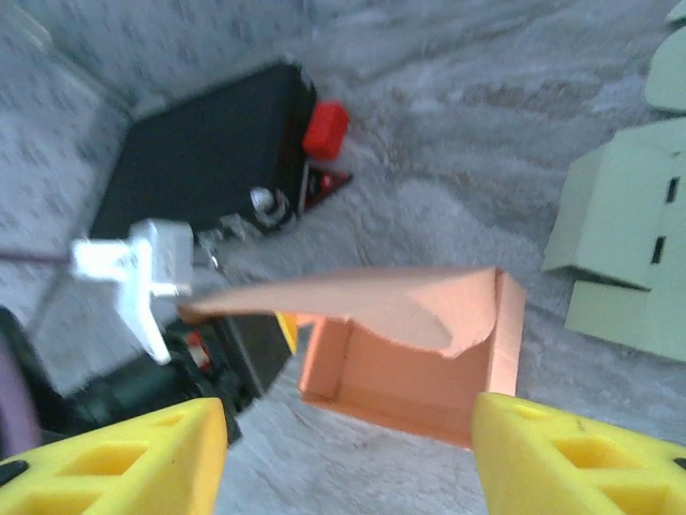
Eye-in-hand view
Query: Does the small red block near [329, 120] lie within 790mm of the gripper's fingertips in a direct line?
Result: Yes
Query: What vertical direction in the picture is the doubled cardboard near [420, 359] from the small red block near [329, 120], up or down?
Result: Down
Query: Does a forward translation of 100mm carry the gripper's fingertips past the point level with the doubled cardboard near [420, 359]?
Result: No
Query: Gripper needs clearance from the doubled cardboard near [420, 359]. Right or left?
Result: Left
